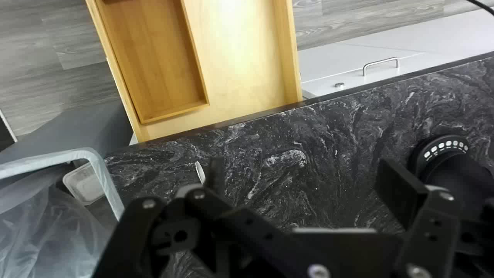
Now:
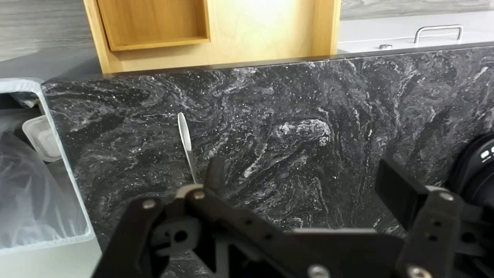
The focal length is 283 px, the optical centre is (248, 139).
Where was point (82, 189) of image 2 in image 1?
hidden
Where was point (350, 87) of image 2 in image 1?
[313, 124]
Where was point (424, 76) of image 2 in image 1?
[367, 106]
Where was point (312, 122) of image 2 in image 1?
[290, 152]
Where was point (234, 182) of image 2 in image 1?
[241, 203]
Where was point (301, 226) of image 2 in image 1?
[298, 228]
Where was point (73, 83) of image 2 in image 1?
[124, 154]
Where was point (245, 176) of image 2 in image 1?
[249, 198]
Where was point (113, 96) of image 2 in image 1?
[151, 158]
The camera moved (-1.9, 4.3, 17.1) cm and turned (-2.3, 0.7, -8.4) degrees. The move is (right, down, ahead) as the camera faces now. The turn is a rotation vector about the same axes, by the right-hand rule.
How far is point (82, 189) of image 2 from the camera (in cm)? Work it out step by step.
In image 1: hidden, so can't triangulate
Estimated depth ≈ 41.6 cm
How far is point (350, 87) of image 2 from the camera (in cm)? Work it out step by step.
In image 1: (313, 124)
Lens distortion: small
Without the rotation = (313, 124) rotated by (2.3, -0.7, 8.4) degrees = (312, 122)
Disparity in x = 312 - 350 = -38 px
Pixels from centre = 312 - 248 = 64 px
Depth = (focal length × move right - pixels from centre × move ahead) / disparity = (283 × (-1.9) - 64 × 17.1) / (-38) = (-537.7 - 1094.4) / (-38) = -1632.1 / (-38) = 42.9 cm
